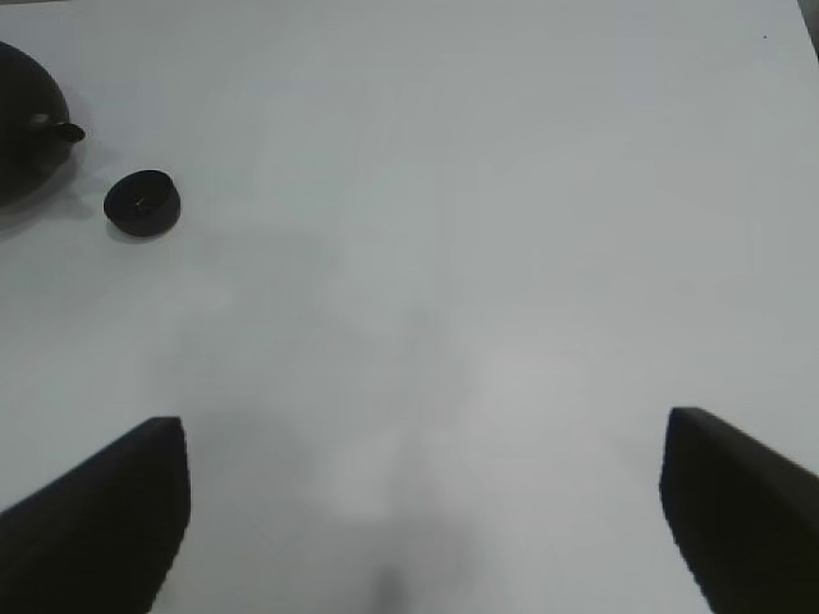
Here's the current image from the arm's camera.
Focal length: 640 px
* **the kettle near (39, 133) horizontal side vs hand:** left
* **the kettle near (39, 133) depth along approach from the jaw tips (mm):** 318
